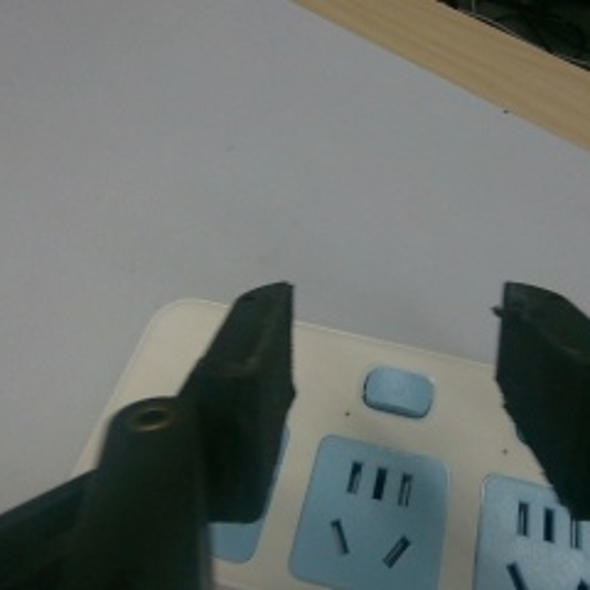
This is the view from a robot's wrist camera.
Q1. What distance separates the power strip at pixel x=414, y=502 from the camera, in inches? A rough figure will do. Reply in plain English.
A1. Measured from the camera, the power strip at pixel x=414, y=502 is 5 inches away.

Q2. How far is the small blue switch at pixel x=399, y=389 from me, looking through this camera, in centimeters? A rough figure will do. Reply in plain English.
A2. The small blue switch at pixel x=399, y=389 is at a depth of 15 centimeters.

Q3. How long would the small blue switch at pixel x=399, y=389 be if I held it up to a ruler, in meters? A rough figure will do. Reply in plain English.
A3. The true length of the small blue switch at pixel x=399, y=389, not its pixel size, is 0.02 meters.

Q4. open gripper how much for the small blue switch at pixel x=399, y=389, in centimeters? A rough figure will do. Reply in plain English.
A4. In reality, the small blue switch at pixel x=399, y=389 is 1 centimeter wide.

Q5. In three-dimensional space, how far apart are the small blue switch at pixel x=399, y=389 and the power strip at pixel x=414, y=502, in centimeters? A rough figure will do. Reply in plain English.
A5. The distance from the small blue switch at pixel x=399, y=389 to the power strip at pixel x=414, y=502 is 3 centimeters.

